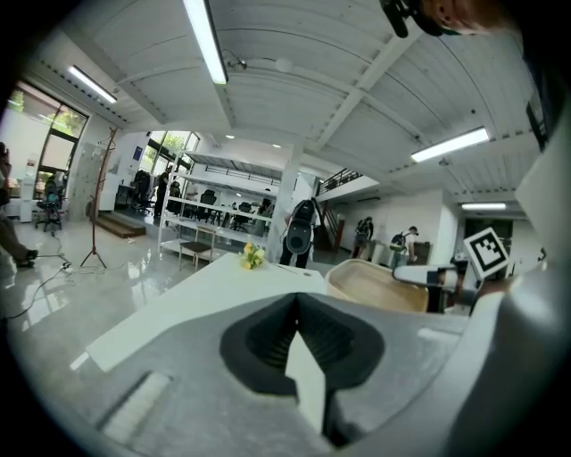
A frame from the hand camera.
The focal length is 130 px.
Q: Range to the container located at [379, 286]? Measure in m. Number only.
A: 0.22
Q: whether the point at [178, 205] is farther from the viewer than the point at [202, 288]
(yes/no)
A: Yes.
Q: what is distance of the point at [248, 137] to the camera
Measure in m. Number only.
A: 2.42
